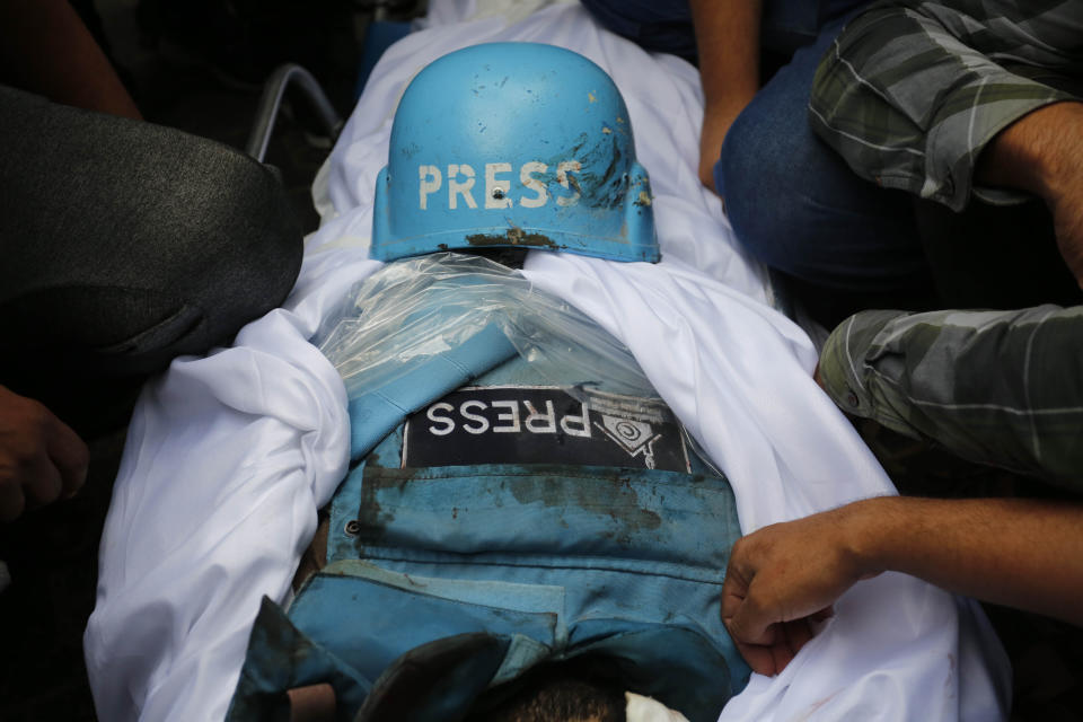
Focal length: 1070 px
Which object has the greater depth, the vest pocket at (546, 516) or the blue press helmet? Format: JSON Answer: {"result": "blue press helmet"}
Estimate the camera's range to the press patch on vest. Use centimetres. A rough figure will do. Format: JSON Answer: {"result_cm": 85}
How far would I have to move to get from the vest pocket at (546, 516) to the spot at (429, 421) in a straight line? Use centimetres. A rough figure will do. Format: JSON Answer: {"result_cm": 13}
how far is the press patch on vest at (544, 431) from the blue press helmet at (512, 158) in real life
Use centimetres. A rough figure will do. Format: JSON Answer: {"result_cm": 26}
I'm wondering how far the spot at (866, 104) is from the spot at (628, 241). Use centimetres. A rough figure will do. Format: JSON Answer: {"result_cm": 25}
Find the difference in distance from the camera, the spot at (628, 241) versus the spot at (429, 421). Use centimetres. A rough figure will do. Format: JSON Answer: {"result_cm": 14}
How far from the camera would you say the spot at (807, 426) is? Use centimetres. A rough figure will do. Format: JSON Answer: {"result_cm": 88}
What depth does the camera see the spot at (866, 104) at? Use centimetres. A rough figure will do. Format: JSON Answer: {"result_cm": 99}
